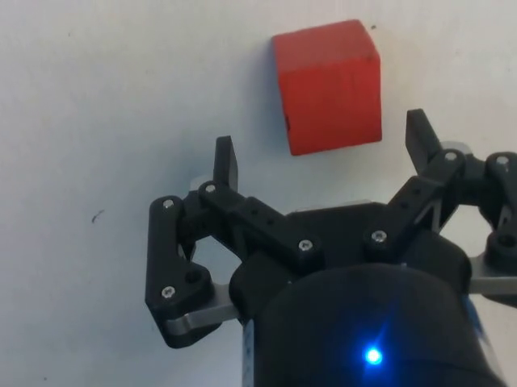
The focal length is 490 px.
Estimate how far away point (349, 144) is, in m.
0.260
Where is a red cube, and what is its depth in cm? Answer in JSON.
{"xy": [327, 64], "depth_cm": 23.3}
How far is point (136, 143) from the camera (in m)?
0.315
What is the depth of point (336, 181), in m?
0.337
